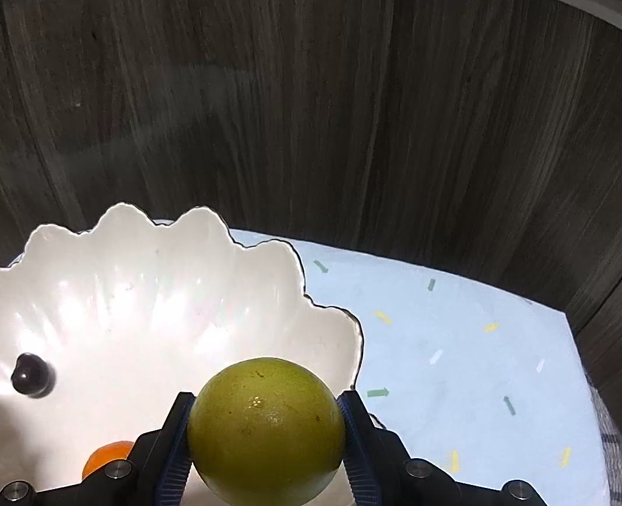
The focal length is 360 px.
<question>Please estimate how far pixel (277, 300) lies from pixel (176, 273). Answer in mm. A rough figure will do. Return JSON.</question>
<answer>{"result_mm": 75}</answer>
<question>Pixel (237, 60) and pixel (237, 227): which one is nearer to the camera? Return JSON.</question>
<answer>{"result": "pixel (237, 60)"}</answer>
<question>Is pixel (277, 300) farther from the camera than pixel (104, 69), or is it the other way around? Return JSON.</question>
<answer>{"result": "pixel (104, 69)"}</answer>
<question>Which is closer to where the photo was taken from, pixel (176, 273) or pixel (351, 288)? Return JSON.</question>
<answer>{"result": "pixel (176, 273)"}</answer>
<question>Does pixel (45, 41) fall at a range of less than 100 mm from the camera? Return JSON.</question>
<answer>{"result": false}</answer>
